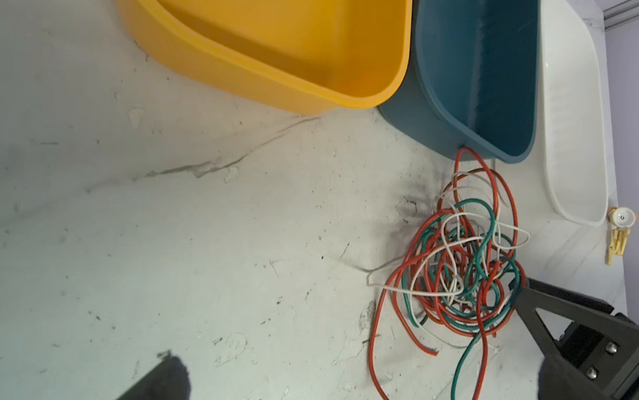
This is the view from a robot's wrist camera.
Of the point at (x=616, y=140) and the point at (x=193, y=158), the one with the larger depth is the point at (x=616, y=140).
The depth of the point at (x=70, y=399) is 17.9 centimeters.
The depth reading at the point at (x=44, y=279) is 17.6 centimeters.
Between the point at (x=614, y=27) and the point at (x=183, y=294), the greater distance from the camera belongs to the point at (x=614, y=27).
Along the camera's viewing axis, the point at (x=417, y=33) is 21.9 centimeters out.
